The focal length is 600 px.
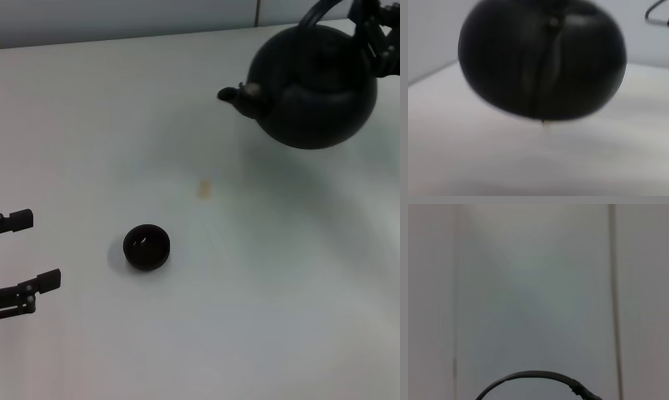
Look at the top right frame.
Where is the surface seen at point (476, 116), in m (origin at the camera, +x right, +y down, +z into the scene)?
(-0.072, 0.021, 0.697)

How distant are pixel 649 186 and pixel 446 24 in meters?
0.414

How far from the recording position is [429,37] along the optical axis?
2.638 feet

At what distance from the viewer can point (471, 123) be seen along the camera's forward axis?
0.674 m

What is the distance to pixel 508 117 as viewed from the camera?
2.282 feet

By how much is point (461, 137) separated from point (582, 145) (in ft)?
0.419

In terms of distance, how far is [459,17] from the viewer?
86.8 centimetres

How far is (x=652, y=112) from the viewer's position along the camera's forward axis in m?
0.720

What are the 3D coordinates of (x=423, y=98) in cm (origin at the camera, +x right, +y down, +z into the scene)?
(-14.2, 0.0, 74.3)

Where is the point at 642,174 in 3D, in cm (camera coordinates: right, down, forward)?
(9.8, 7.1, 57.2)

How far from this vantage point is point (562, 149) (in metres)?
0.617

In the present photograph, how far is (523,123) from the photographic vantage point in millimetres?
678

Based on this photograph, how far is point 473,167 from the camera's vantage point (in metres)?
0.577

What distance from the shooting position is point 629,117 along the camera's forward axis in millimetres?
705

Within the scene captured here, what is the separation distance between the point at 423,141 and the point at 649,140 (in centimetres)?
23.7

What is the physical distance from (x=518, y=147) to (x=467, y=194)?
0.105 metres

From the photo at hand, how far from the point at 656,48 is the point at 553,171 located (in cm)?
38.2
